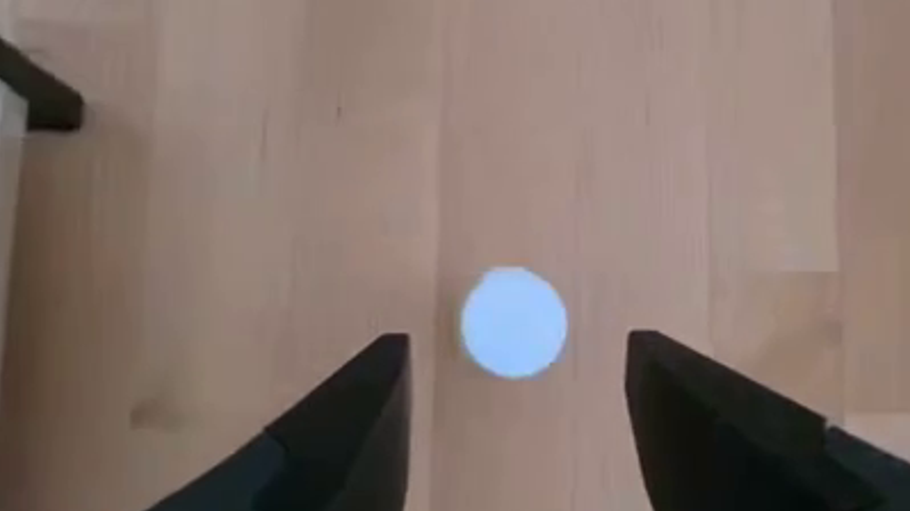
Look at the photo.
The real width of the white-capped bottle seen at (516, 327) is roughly 1.0 inches.
